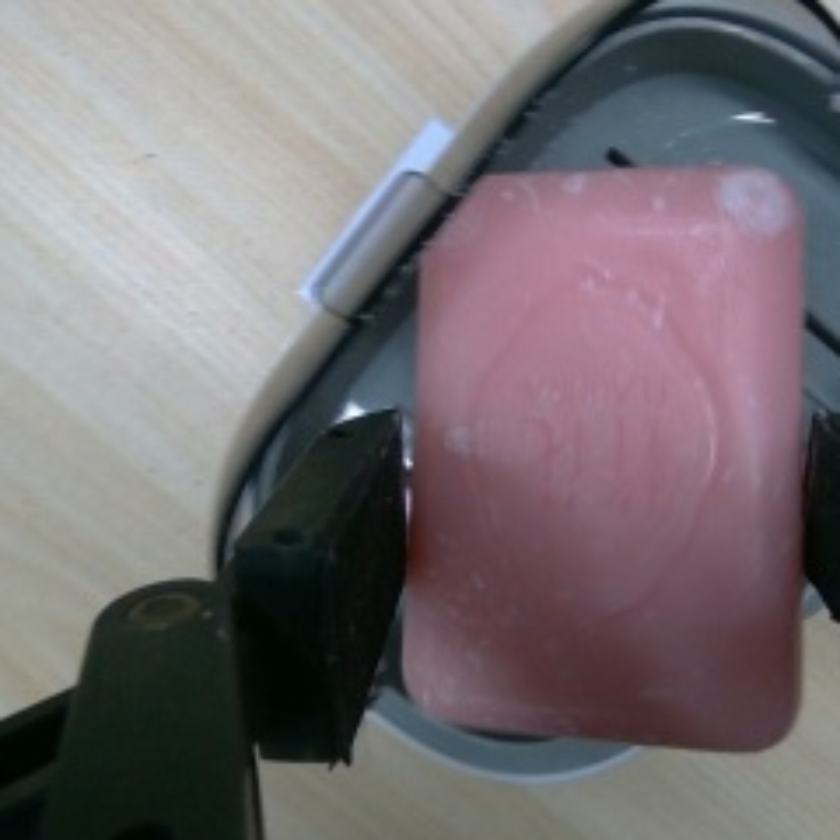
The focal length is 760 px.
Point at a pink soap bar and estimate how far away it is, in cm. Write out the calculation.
Position in the image: (603, 596)
Opposite edges: (600, 735), (607, 172)
Size in the image = √((607 - 600)² + (735 - 172)²) = 563 px
Physical size ≈ 6.9 cm
Depth = focal length · physical size / size in the image = 760 · 6.9 / 563 = 9.3 cm
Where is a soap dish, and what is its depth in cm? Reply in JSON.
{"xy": [722, 82], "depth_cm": 13.9}
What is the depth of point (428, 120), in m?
0.155
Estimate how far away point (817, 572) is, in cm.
9.5
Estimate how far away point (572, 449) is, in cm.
9.0
